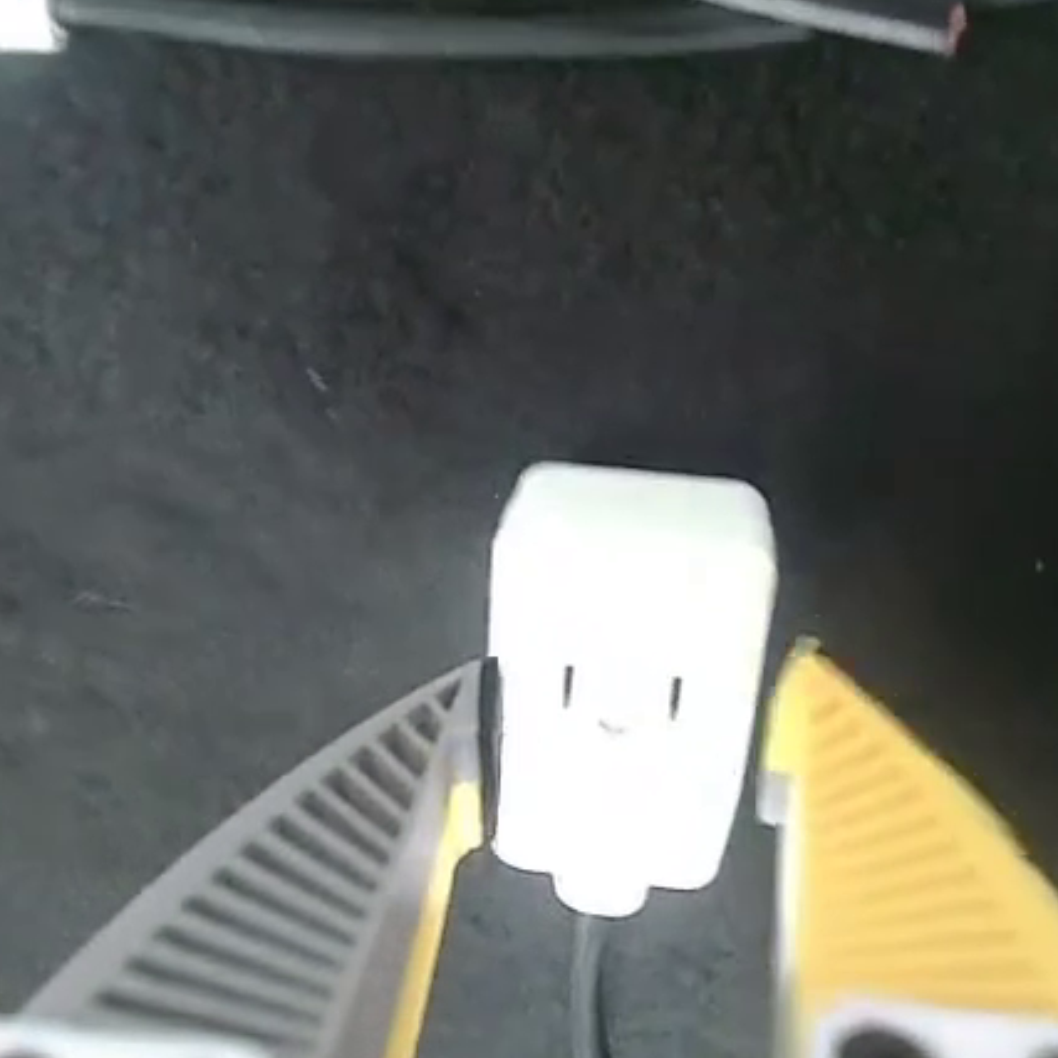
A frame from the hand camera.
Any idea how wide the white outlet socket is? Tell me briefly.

2.8 cm wide.

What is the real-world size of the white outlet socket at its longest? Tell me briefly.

5.2 cm, roughly.

